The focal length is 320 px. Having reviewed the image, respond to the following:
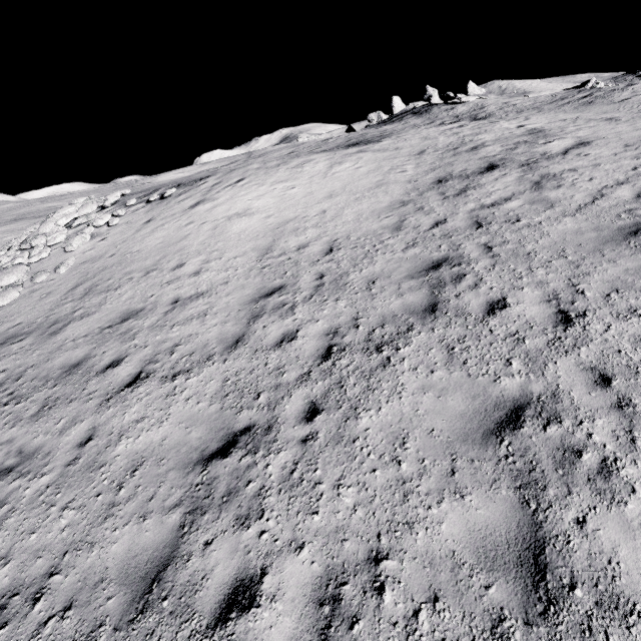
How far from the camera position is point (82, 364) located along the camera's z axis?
7641 millimetres

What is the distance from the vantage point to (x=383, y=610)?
3.08 metres

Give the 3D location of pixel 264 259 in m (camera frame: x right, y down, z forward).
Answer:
(-1.70, -1.85, 9.77)

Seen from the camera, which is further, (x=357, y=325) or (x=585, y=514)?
(x=357, y=325)

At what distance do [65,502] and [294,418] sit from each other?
3.65 metres

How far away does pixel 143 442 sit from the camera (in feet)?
17.7

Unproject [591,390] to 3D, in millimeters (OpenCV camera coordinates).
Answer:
(3665, 942, 4336)

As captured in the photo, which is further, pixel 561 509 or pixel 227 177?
pixel 227 177

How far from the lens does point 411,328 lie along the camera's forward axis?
6.09 meters

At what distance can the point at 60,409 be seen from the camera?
656cm

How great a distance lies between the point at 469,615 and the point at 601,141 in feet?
55.8

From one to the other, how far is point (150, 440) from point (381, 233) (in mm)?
7714

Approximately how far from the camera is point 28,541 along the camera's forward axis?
4496 millimetres

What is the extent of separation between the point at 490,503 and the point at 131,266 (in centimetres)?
1213

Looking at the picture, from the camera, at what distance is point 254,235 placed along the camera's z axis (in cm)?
1102

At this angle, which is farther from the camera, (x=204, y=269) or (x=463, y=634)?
(x=204, y=269)

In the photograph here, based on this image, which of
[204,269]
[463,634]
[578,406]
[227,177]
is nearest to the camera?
[463,634]

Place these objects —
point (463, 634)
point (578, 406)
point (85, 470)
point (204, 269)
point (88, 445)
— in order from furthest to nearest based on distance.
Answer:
1. point (204, 269)
2. point (88, 445)
3. point (85, 470)
4. point (578, 406)
5. point (463, 634)

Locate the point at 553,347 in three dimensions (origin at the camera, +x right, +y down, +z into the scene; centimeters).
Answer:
(366, 42, 504)

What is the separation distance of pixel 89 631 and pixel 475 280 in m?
7.90

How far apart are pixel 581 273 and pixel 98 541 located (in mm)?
9141

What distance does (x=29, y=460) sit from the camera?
5.68 meters

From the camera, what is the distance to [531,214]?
8594 mm
